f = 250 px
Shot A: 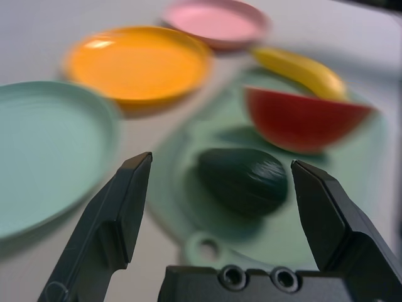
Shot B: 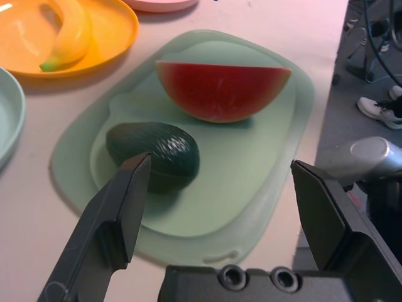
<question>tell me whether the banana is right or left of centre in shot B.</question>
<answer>Left</answer>
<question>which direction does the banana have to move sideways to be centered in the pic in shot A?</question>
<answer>Left</answer>
